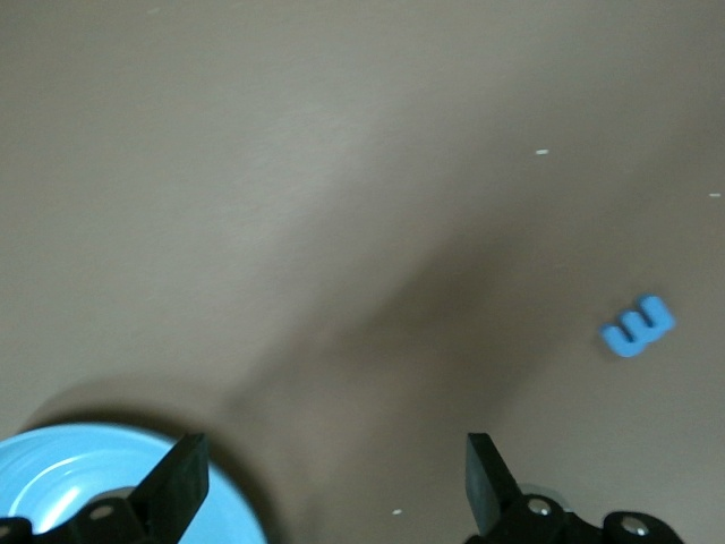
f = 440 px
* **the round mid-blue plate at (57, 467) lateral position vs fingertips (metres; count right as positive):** -0.172
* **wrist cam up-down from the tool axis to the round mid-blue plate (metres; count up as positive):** -0.058
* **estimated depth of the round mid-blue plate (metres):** 0.257
